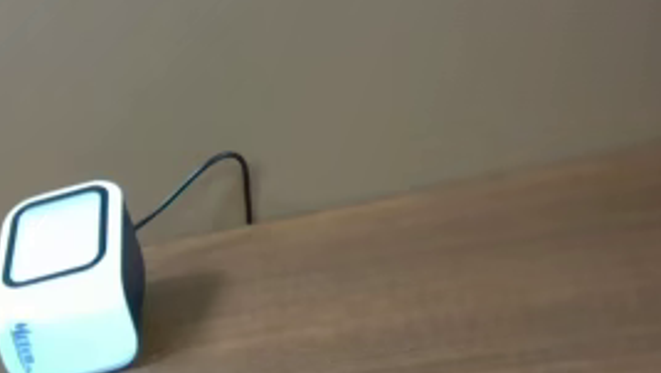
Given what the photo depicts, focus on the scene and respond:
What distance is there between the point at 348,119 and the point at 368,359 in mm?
227

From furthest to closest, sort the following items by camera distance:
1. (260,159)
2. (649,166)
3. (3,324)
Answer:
(260,159)
(649,166)
(3,324)

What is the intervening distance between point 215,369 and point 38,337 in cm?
11.7

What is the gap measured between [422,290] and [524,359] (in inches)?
3.77

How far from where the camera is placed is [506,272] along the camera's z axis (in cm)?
49.4

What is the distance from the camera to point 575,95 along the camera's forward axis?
0.60 m

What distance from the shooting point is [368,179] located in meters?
0.64

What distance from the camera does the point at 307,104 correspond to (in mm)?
613

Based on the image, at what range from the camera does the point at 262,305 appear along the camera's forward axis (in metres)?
0.52

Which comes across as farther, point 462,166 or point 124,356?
point 462,166

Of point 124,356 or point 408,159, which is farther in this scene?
point 408,159

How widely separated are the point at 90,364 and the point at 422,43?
32.2 cm

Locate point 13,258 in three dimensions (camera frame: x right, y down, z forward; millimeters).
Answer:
(-210, 47, 509)

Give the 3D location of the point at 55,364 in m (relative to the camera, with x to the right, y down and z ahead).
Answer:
(-0.174, 0.112, 0.485)

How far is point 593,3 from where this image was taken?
0.58 metres

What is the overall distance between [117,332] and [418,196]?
25.6cm

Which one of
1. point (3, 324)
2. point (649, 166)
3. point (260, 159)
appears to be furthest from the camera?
point (260, 159)

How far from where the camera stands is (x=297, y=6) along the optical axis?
1.910 ft

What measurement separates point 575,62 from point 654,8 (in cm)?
6.0

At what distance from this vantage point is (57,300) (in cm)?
47.5

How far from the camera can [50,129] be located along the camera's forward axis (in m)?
0.62

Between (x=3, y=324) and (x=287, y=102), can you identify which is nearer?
(x=3, y=324)

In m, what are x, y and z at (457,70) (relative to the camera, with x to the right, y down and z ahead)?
(0.090, -0.083, 0.599)
